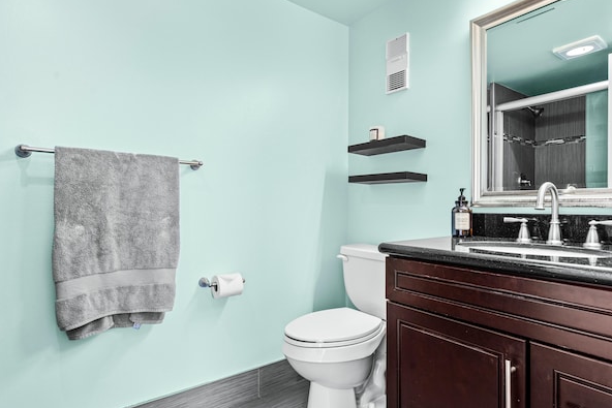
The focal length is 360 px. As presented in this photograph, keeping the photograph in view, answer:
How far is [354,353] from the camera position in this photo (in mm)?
1525

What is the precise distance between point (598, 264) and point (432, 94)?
1240 millimetres

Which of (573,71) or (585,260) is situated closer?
(585,260)

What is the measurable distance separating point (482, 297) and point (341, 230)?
135 cm

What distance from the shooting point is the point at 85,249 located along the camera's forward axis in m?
1.41

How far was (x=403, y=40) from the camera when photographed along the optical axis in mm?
1983

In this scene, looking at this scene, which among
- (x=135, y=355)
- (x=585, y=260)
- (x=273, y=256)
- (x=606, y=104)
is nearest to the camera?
(x=585, y=260)

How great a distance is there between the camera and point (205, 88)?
1.79 meters

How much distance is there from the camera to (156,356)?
64.8 inches

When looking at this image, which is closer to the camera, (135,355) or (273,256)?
(135,355)

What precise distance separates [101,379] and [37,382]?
22 centimetres

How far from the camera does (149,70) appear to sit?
5.39 ft

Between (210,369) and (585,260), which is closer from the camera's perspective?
(585,260)

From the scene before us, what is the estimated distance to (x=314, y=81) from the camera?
7.24ft

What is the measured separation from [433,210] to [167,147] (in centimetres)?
133

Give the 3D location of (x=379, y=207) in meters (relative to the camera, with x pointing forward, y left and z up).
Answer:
(2.13, -0.44, -0.02)

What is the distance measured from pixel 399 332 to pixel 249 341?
96 centimetres

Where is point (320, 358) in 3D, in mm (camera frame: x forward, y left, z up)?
(1487, -63, -637)

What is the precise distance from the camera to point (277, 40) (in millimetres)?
2047

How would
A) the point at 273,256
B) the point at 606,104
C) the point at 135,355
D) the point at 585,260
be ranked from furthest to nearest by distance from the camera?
the point at 273,256 → the point at 135,355 → the point at 606,104 → the point at 585,260

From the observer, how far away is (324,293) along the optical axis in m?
2.25

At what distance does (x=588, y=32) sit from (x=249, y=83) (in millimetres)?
1502

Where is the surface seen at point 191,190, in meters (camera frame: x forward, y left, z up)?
(1.74, 0.55, 0.06)
